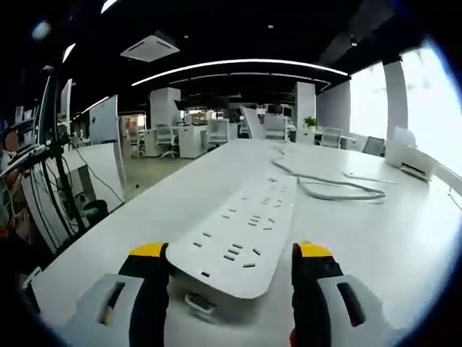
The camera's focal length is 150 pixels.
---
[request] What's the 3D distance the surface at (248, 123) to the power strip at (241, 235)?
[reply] about 116 cm
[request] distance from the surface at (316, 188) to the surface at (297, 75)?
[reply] about 542 cm
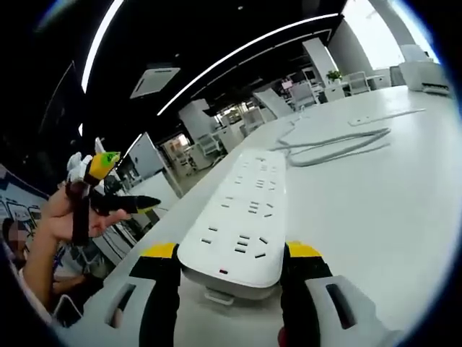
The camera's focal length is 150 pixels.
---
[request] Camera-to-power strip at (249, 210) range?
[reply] about 13 cm
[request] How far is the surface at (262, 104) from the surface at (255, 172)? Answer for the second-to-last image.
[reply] about 560 cm
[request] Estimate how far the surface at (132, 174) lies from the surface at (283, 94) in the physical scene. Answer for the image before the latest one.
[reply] about 552 cm
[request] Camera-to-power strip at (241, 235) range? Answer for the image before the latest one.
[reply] about 11 cm
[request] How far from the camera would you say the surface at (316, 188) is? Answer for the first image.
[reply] about 28 cm
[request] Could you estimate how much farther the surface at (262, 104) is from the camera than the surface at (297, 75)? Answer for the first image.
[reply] about 121 cm
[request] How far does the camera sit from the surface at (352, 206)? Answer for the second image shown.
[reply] about 11 cm
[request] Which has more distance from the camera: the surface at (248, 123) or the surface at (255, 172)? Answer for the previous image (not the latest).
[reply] the surface at (248, 123)
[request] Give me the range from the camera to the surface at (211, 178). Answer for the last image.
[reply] about 42 cm
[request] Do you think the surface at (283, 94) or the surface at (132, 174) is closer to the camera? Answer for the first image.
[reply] the surface at (132, 174)
